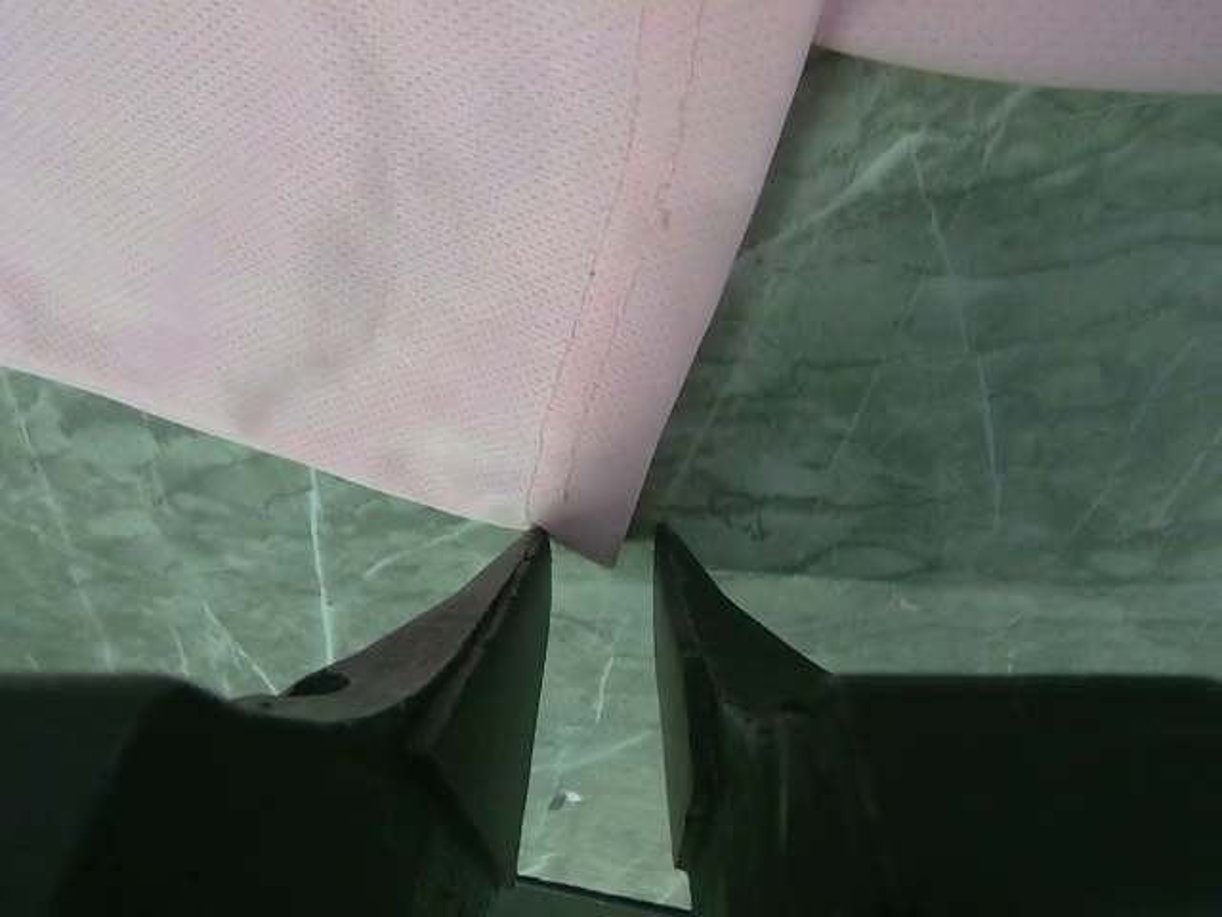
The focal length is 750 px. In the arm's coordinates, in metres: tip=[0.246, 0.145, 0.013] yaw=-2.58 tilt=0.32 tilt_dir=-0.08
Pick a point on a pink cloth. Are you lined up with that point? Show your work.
Pink cloth: at (405, 247)
Where the gripper would land: (601, 543)
Offset right in the image: about -0.032 m
Offset up in the image: about 0.059 m
Image right, in the arm's axes = (cos(yaw), sin(yaw)) = (cos(-2.58), sin(-2.58)) = (-0.846, -0.533)
Image up, in the arm's axes = (-sin(yaw), cos(yaw)) = (0.533, -0.846)
Move = offset right * image right + offset up * image up = -0.032 * (-0.846, -0.533) + 0.059 * (0.533, -0.846) = (0.059, -0.033) m
New position = tip + move = (0.246, 0.145) + (0.059, -0.033) = (0.305, 0.112) m
Length of the move = sqrt(0.059^2 + (-0.033)^2) = 0.068 m
Lined up (within 0.02 m)? 0.068 >= 0.02, so no
